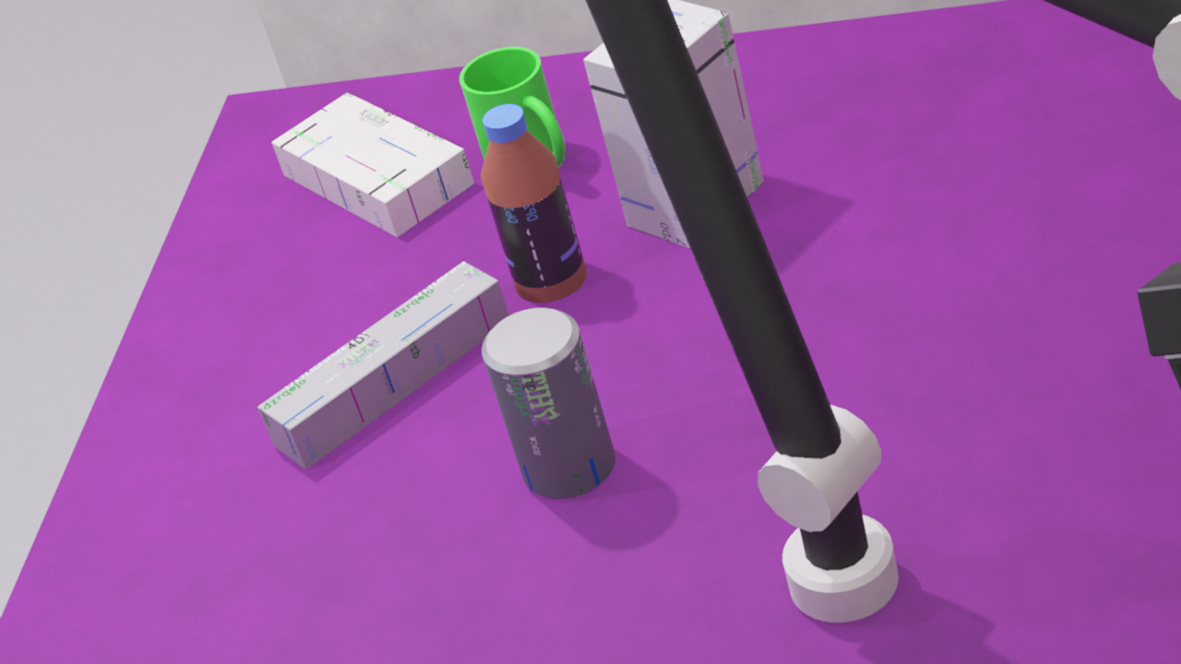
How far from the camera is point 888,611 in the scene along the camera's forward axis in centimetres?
134.8

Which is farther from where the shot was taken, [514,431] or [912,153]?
[912,153]

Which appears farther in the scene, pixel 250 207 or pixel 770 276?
pixel 250 207

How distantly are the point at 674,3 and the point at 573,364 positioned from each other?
1.170 ft

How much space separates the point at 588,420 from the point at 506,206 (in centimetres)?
22.3

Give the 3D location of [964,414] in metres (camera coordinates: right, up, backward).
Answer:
(0.251, -0.056, -1.468)

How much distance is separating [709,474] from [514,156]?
11.26 inches

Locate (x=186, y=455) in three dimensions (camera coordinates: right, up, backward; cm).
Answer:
(-29.9, -9.1, -161.7)

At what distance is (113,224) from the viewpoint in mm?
3178

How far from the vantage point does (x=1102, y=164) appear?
164.3 centimetres

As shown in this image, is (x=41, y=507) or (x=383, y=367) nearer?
(x=383, y=367)

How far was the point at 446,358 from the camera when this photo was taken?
1.624 metres

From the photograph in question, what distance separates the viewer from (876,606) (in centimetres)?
134.3

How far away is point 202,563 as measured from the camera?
1521 millimetres

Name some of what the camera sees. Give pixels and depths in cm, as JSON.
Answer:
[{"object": "can", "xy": [549, 402], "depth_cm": 143.0}]

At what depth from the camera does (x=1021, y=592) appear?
4.383 ft

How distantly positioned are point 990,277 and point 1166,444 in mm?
216

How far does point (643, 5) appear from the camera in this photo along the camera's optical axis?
3.716ft
